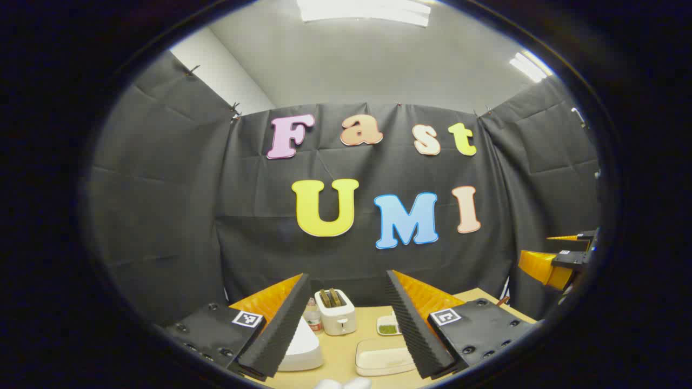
Between pixel (480, 126) and the toaster at (335, 312), the one that comes first in depth is the toaster at (335, 312).
Between pixel (343, 325) and pixel (243, 223), the lens is nearest to pixel (343, 325).
From where the picture was taken, pixel (328, 295) is about 67.6 cm away.
